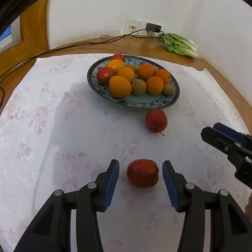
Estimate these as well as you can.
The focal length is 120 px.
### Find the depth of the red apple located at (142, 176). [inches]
That's 4.3 inches.

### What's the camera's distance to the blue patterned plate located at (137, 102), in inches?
I'd say 7.2 inches.

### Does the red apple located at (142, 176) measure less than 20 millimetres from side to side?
No.

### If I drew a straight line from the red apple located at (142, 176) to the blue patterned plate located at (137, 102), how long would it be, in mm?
About 118 millimetres, straight-line.

